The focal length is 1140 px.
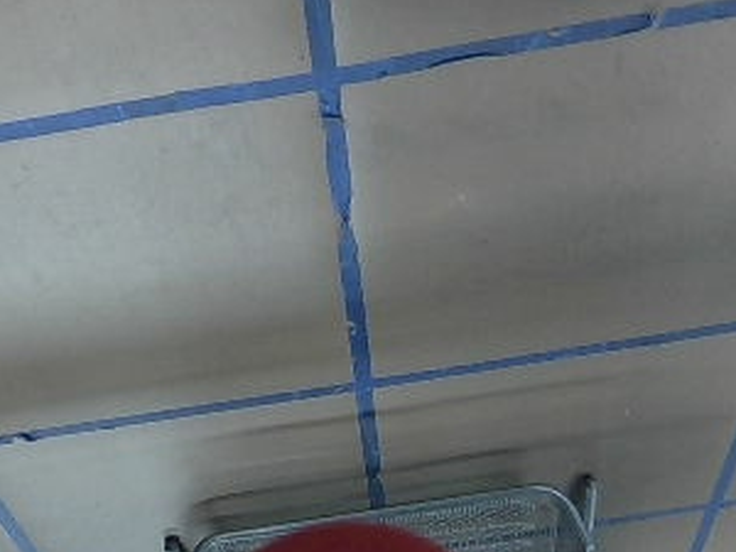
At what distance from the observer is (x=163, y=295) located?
0.56 m

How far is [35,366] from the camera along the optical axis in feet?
1.94

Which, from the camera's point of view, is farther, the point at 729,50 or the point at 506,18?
the point at 729,50

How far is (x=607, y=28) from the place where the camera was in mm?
467

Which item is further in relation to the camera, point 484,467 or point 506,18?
point 484,467

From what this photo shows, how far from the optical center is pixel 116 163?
48.1cm

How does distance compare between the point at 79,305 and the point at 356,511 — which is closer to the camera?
the point at 79,305

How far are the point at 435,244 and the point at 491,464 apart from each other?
0.24 m

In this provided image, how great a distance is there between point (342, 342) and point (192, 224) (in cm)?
13.1

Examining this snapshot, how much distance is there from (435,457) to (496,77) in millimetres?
324

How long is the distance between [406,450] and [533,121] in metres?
0.28

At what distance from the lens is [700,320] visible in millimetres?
651

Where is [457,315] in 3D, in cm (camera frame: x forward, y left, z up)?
(61.0, -4.7, -2.1)

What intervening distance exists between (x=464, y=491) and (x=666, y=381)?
6.26 inches

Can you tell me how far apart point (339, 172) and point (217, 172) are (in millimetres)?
55

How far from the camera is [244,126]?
18.77 inches

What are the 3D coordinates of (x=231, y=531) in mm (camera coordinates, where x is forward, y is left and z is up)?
(769, 92, -173)

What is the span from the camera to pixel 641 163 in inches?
21.16

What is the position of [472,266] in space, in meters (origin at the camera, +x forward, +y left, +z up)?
(0.579, -0.052, 0.005)

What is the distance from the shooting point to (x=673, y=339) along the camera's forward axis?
0.66m

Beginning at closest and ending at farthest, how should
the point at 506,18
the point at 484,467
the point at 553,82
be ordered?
the point at 506,18, the point at 553,82, the point at 484,467

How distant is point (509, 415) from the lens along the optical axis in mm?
705

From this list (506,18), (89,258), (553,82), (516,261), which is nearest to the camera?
(506,18)
